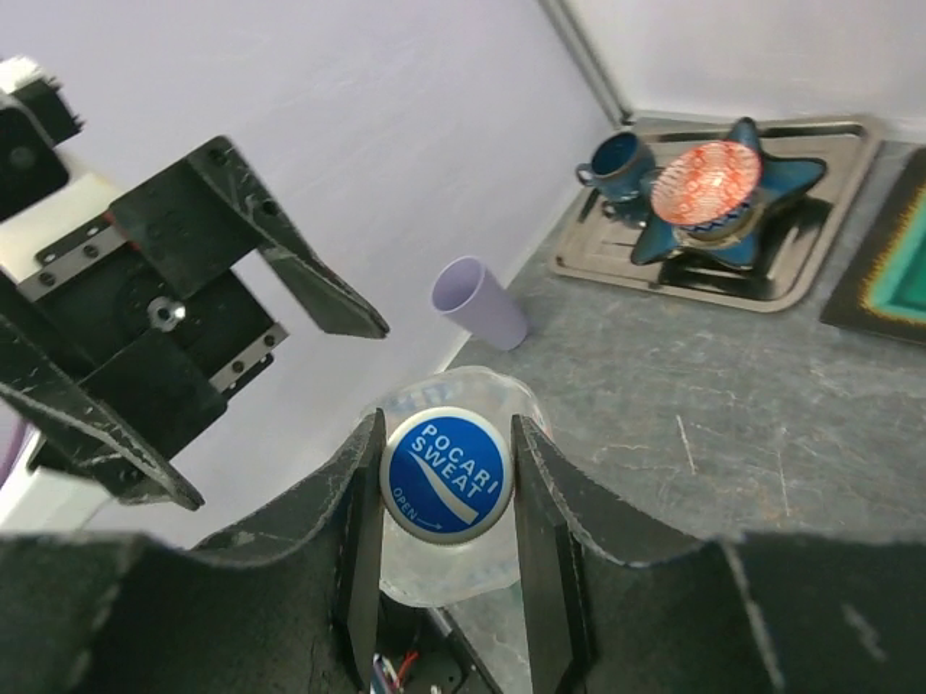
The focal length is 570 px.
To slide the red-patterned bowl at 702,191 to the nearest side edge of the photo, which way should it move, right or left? right
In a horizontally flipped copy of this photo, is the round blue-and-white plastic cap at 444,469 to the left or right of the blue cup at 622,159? right
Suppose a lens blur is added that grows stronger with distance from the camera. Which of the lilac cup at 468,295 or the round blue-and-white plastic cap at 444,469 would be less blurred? the round blue-and-white plastic cap
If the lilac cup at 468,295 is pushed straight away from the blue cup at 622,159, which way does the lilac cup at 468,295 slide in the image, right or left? left
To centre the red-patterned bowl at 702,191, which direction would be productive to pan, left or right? right
